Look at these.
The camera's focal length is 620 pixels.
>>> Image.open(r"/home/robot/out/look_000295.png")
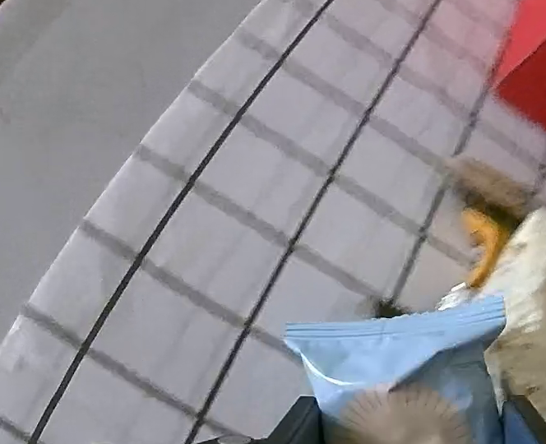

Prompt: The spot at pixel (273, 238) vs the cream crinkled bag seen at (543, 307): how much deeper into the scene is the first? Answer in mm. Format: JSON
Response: {"result_mm": 61}

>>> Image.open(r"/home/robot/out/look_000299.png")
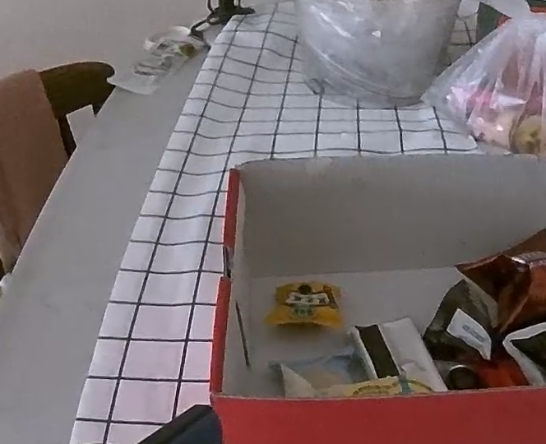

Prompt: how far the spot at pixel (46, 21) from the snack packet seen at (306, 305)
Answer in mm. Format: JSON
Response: {"result_mm": 924}

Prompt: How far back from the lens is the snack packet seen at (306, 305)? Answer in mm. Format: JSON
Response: {"result_mm": 455}

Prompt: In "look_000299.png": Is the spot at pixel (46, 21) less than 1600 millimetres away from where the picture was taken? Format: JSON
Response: {"result": true}

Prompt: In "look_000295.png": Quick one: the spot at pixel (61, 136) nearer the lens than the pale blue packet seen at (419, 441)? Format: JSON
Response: {"result": false}

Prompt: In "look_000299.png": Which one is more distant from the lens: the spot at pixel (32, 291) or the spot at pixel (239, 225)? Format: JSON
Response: {"result": "spot at pixel (32, 291)"}

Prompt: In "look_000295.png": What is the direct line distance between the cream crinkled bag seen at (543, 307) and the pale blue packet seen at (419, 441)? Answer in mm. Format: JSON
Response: {"result_mm": 82}

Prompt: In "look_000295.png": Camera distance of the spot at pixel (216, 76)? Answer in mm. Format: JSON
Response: {"result_mm": 265}

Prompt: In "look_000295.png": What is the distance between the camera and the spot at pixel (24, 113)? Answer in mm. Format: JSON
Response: {"result_mm": 235}

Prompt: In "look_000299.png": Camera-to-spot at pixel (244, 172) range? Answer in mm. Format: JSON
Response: {"result_mm": 458}

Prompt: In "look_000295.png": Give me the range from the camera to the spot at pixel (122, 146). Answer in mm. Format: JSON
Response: {"result_mm": 241}

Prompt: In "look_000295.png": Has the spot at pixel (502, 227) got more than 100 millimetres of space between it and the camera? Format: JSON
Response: {"result": true}

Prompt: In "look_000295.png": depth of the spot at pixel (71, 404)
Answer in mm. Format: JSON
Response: {"result_mm": 197}

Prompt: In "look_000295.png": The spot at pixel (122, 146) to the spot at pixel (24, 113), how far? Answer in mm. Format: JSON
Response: {"result_mm": 45}

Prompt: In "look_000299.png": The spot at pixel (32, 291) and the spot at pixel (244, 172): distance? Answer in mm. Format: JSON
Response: {"result_mm": 230}

